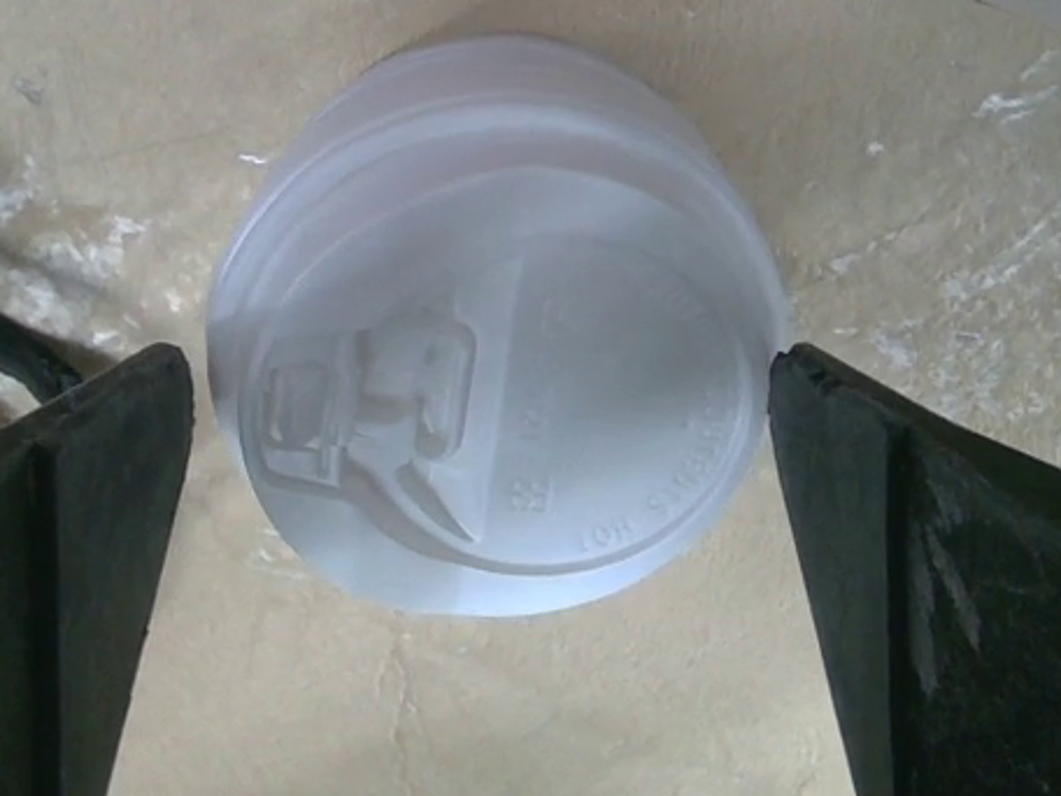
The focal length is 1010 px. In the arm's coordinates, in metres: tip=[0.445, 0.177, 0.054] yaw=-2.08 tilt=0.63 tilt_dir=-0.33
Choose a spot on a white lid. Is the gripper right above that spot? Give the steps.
White lid: at (496, 333)
Spot straight below the gripper: (480, 366)
Error right in the picture ≈ 0.005 m
Error up in the picture ≈ 0.008 m
Picture right, in the arm's axes = (cos(yaw), sin(yaw)) = (cos(-2.08), sin(-2.08)) = (-0.487, -0.873)
Picture up, in the arm's axes = (-sin(yaw), cos(yaw)) = (0.873, -0.487)
Move = error right × picture right + error up × picture up = 0.005 × (-0.487, -0.873) + 0.008 × (0.873, -0.487) = (0.005, -0.008) m
Goal = tip + move = (0.445, 0.177) + (0.005, -0.008) = (0.450, 0.169) m
Distance to move = √(0.005² + (-0.008)²) = 0.009 m
Lined up (within 0.02 m)? 0.009 < 0.02, so yes
